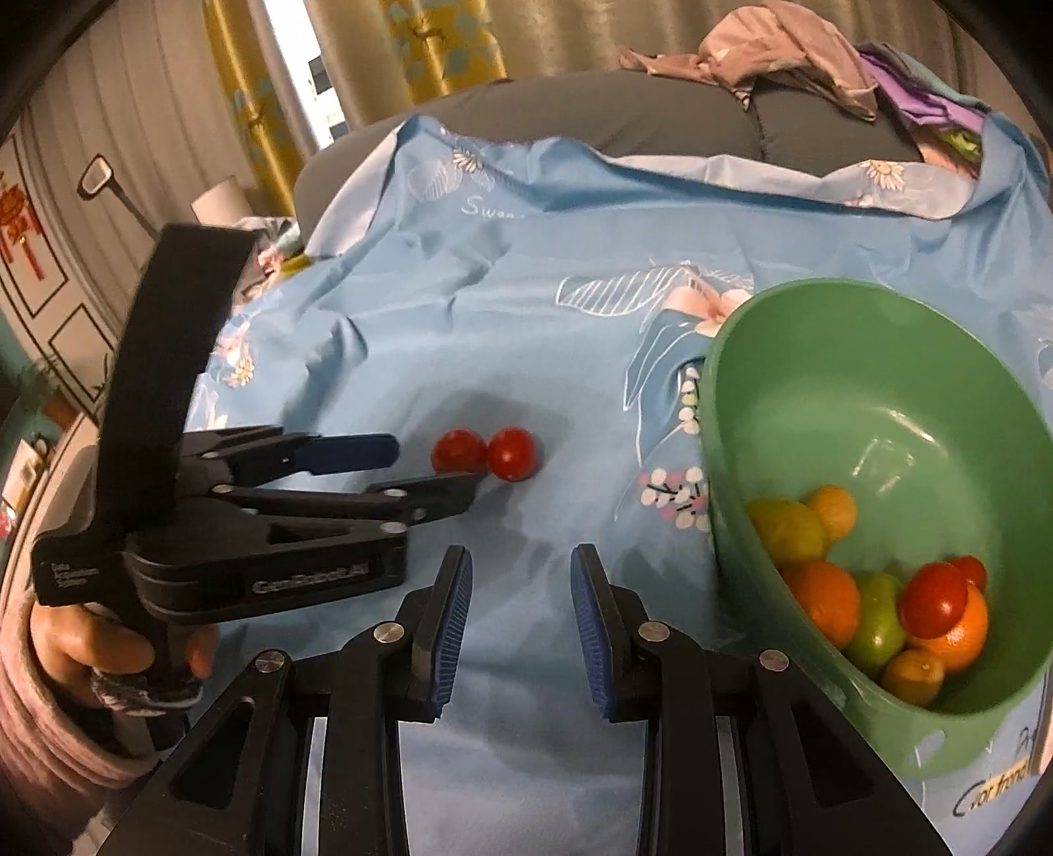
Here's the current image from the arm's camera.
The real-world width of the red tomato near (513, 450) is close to 2.5 centimetres.
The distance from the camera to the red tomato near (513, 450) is 20.7 centimetres.
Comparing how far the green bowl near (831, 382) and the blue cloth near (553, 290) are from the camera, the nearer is the green bowl.
